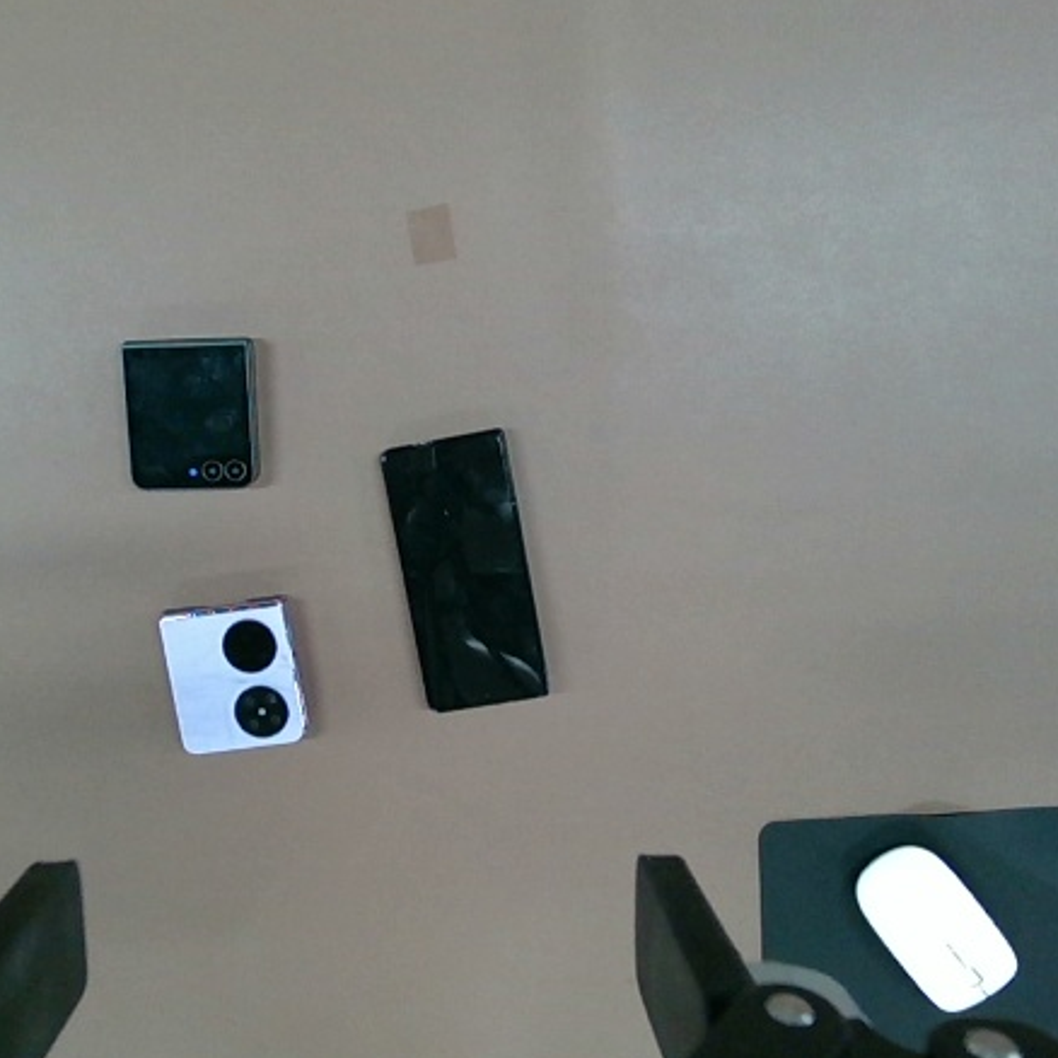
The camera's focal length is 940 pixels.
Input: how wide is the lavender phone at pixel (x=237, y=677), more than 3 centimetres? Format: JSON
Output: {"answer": true}
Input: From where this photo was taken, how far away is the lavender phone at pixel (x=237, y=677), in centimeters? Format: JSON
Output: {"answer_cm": 54.6}
